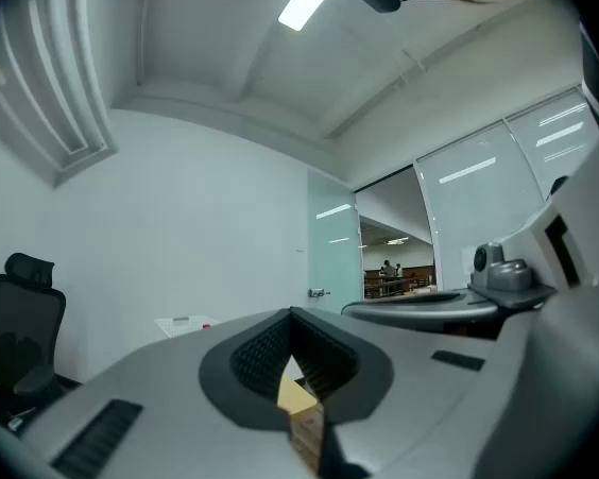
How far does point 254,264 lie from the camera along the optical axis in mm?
1313

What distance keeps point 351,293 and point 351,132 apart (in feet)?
8.082

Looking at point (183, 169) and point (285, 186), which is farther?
point (285, 186)

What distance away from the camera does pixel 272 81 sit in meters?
1.494

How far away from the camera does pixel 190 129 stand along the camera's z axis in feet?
3.580

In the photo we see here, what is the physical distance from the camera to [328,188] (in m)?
1.868

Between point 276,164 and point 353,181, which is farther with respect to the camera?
point 353,181

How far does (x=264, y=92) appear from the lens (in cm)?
164.1

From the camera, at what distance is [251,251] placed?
1.315 metres

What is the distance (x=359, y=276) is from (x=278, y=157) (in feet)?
5.601

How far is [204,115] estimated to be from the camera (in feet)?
4.237

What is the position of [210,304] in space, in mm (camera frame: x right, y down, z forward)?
(-653, 493, 1059)

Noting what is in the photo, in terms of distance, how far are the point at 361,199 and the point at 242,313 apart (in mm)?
2481

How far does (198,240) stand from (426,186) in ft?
7.243

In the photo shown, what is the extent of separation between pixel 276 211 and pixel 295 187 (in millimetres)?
401

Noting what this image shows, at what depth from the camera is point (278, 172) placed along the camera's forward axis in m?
1.602

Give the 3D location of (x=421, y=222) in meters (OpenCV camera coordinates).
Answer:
(2.915, -0.371, 3.345)

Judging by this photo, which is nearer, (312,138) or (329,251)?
(329,251)

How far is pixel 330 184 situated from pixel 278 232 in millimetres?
947

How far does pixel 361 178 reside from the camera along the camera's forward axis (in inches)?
83.36

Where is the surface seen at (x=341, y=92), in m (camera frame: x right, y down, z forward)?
(0.621, -2.047, 1.720)

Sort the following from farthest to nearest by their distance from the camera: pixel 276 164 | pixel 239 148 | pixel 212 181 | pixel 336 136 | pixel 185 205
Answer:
pixel 336 136, pixel 276 164, pixel 239 148, pixel 212 181, pixel 185 205

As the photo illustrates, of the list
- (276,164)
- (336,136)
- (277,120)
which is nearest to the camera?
(276,164)
